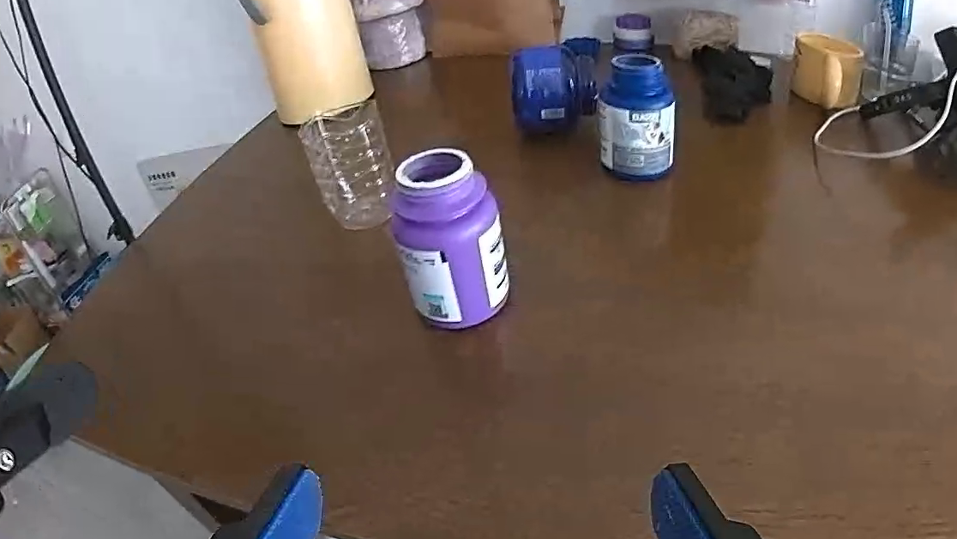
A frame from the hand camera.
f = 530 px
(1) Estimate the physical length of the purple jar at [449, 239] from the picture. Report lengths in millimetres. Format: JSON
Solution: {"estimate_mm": 105}
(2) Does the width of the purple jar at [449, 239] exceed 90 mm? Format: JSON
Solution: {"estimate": false}
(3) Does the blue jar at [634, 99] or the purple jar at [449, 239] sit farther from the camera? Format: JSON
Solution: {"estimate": "blue jar"}
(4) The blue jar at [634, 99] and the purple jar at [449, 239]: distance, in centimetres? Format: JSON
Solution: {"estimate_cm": 20.9}
